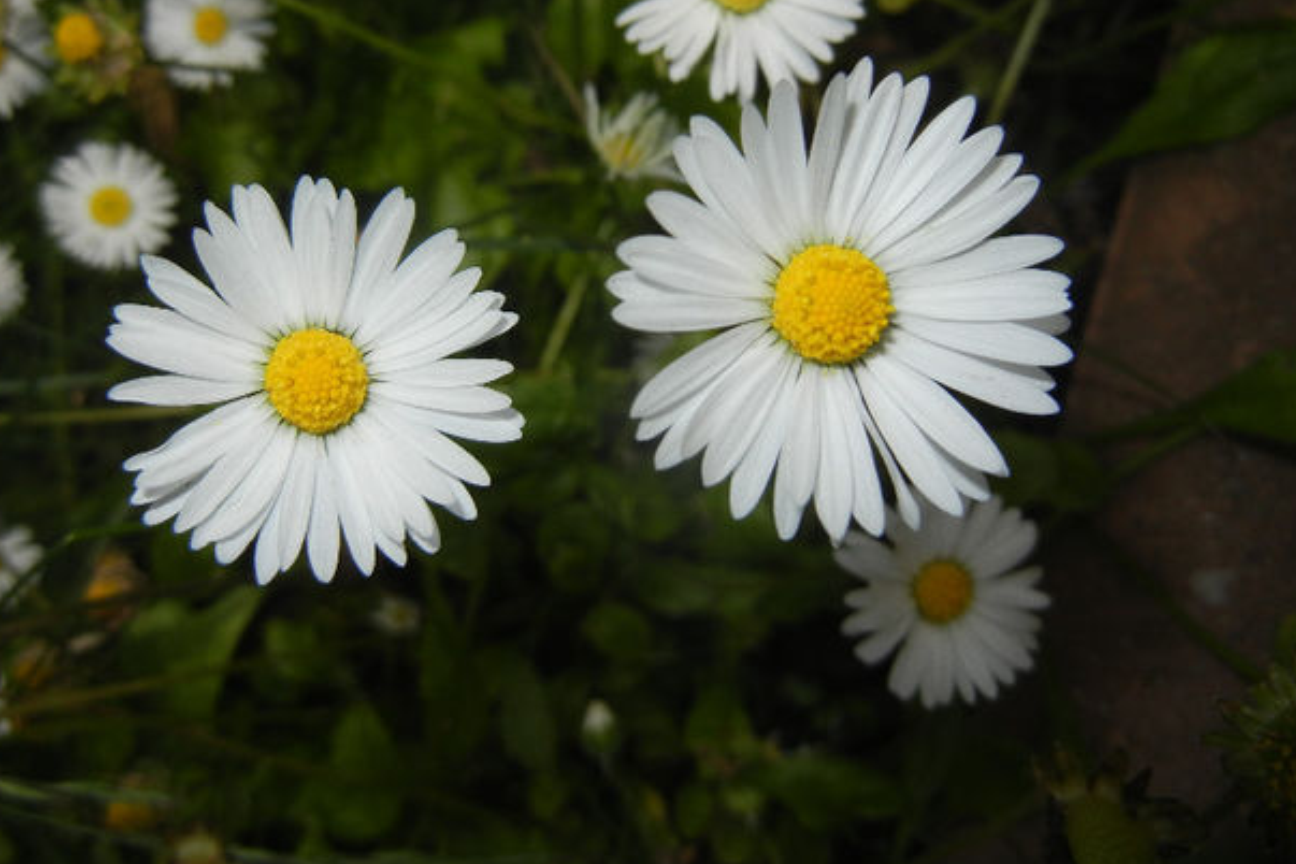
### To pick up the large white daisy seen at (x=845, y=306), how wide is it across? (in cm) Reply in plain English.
The true width of the large white daisy seen at (x=845, y=306) is 2.5 cm.

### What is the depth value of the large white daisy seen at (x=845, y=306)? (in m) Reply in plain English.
The camera is separated from the large white daisy seen at (x=845, y=306) by 0.083 m.

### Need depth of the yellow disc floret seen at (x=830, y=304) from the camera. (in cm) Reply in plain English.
Seen from the camera, the yellow disc floret seen at (x=830, y=304) lies at a depth of 8.3 cm.

